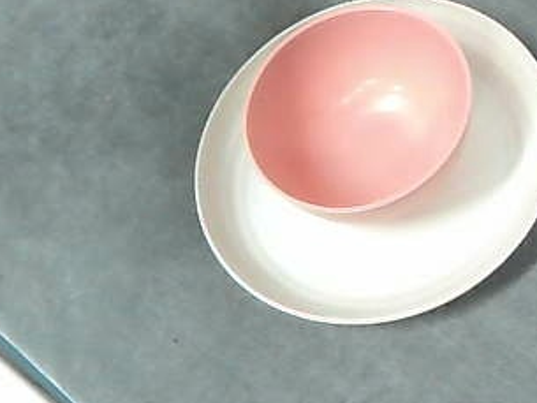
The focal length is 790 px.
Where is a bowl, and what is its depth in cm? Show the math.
Position in the image: (360, 102)
Endpoints: (278, 188), (440, 26)
Size in the image = √((440 - 278)² + (188 - 26)²) = 229 px
Real size ≈ 12.0 cm
Distance from the camera = focal length × real size / size in the image = 790 × 12.0 / 229 = 41.4 cm
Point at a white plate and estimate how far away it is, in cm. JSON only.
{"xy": [386, 264], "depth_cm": 42.4}
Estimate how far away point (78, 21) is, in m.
0.558
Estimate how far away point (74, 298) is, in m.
0.474
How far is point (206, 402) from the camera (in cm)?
42.9
